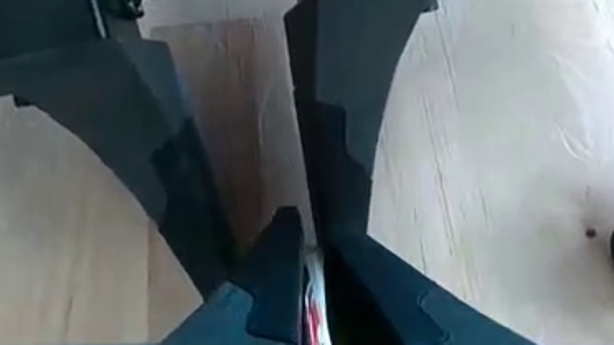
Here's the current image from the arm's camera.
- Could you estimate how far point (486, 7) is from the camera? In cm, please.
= 14.6
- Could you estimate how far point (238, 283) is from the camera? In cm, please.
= 7.6
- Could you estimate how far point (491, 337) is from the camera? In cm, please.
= 6.3
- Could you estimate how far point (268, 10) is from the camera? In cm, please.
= 14.4
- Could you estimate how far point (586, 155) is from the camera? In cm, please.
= 13.3
